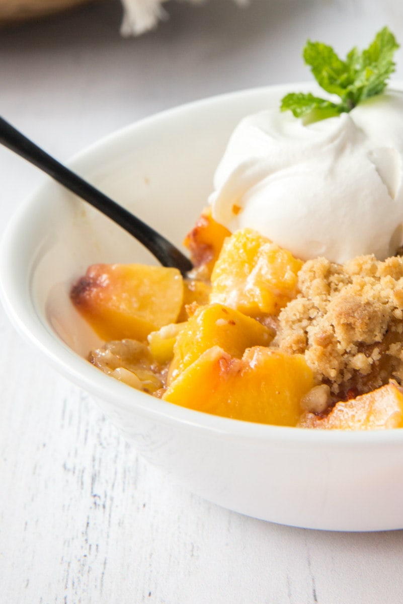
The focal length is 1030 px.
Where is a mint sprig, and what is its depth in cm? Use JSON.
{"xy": [343, 76], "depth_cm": 32.6}
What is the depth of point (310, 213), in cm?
30.3
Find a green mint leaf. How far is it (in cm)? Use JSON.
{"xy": [308, 104], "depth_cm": 32.4}
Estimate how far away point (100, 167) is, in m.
0.340
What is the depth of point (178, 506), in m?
0.280
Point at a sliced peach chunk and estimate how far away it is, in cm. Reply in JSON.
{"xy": [245, 386], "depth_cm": 25.7}
